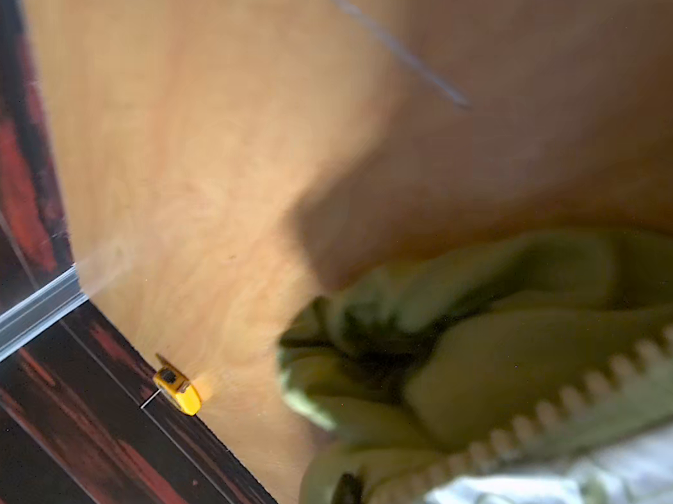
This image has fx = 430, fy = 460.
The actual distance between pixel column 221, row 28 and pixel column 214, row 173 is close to 0.065 meters.
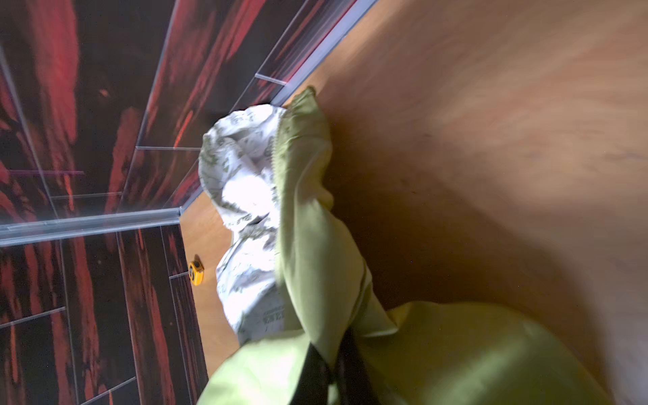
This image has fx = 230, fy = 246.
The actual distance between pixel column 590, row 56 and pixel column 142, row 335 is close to 1.016 meters.
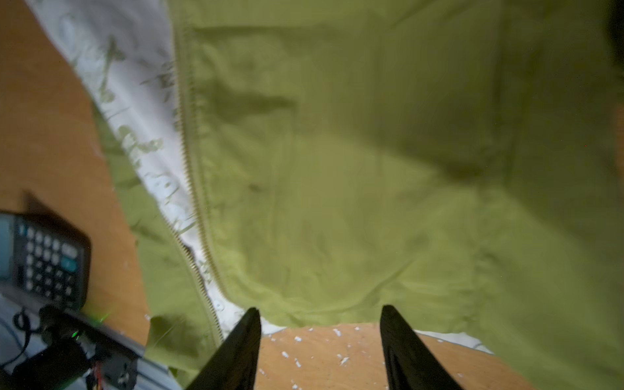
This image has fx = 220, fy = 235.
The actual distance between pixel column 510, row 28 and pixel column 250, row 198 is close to 0.207 meters.
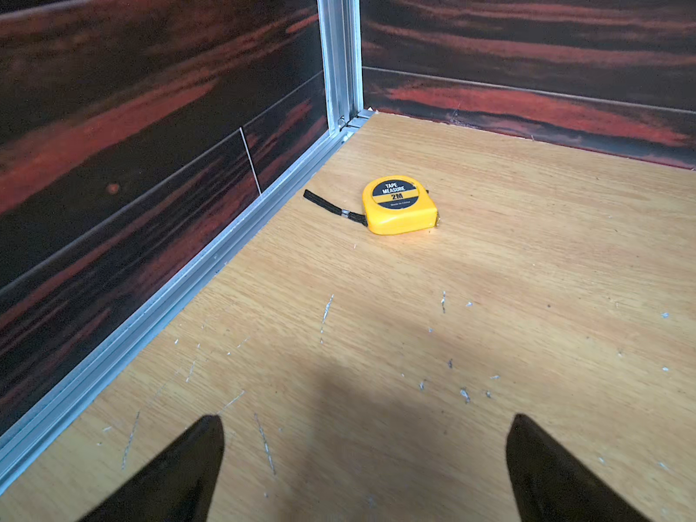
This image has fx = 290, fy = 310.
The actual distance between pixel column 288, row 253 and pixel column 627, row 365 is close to 0.246 meters.
